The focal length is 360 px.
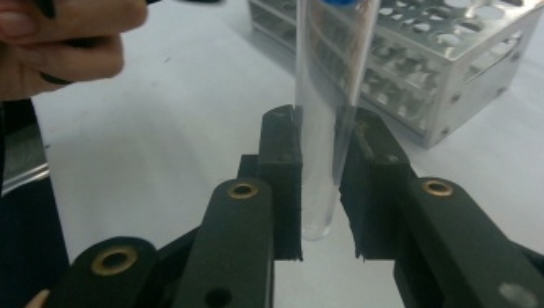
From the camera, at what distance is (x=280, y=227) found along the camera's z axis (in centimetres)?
7.8

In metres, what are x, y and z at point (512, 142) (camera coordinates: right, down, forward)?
(0.170, -0.008, 0.239)

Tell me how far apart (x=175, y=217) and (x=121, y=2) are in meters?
0.135

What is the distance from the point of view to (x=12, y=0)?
14.4 centimetres

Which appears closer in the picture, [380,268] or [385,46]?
[380,268]

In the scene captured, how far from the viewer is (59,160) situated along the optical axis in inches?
11.50

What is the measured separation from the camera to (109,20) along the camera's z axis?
0.162 meters

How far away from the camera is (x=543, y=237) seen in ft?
0.633

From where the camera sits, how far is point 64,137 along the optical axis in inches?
12.18

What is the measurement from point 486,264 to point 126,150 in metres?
0.280

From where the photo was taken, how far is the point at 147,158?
279 millimetres

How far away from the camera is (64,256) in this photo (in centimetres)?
25.0

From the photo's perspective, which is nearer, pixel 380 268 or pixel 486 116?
pixel 380 268

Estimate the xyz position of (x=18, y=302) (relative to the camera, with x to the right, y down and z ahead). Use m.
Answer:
(-0.158, 0.092, 0.233)

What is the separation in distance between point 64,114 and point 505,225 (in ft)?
1.180

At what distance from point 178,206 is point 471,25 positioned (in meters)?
0.226

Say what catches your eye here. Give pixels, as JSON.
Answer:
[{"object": "clear blue-capped test tube", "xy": [334, 100]}]

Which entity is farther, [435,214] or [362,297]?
[362,297]
